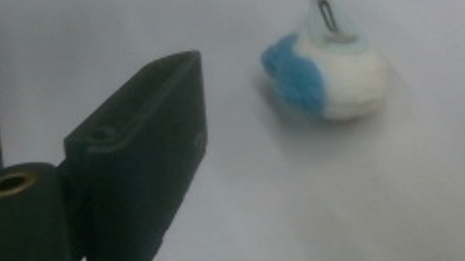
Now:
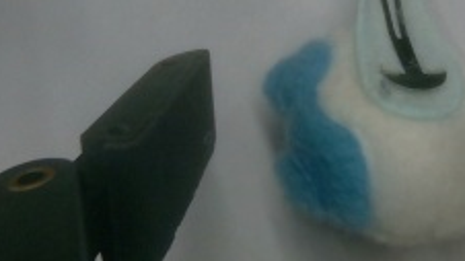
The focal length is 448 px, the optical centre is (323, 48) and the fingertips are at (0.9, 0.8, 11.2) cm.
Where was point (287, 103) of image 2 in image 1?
[276, 59]
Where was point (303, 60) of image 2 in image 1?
[282, 40]
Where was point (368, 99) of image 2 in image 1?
[318, 47]
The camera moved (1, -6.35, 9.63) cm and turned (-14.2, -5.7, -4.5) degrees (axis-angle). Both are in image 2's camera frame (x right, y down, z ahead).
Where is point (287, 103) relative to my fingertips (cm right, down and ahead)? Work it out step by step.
In image 1: (276, 59)
Lens distortion: small
With the camera's turn undone = (276, 59) rotated by (14.2, 5.7, 4.5) degrees = (324, -56)
Disparity in y = -56 - 103 = -159 px
Pixels from centre = -56 - 48 = -104 px
Depth = (focal length * move down - pixels from centre * move ahead) / disparity = (448 * (-6.35) - (-104) * 9.63) / (-159) = (-2844.8 - (-1001.52)) / (-159) = -1843.28 / (-159) = 11.6 cm
Right of the camera = (x - centre x) * depth / focal length = (287 - 323) * 11.6 / 448 = -0.9 cm
Down from the camera = (y - centre y) * depth / focal length = (103 - 48) * 11.6 / 448 = 1.4 cm
From the fingertips = (right, down, depth) - fingertips = (-0.9, 1.4, 11.6) - (0.9, 0.8, 11.2) = (-1.8, 0.6, 0.4) cm
Between the fingers? yes
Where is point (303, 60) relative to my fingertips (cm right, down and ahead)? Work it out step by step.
In image 1: (282, 40)
Lens distortion: small
With the camera's turn undone = (282, 40) rotated by (14.2, 5.7, 4.5) degrees = (331, -75)
Disparity in y = -75 - 60 = -135 px
Pixels from centre = -75 - 48 = -123 px
Depth = (focal length * move down - pixels from centre * move ahead) / disparity = (448 * (-6.35) - (-123) * 9.63) / (-135) = (-2844.8 - (-1184.49)) / (-135) = -1660.31 / (-135) = 12.3 cm
Right of the camera = (x - centre x) * depth / focal length = (303 - 323) * 12.3 / 448 = -0.5 cm
Down from the camera = (y - centre y) * depth / focal length = (60 - 48) * 12.3 / 448 = 0.3 cm
From the fingertips = (right, down, depth) - fingertips = (-0.5, 0.3, 12.3) - (0.9, 0.8, 11.2) = (-1.4, -0.5, 1.1) cm
Between the fingers? maybe
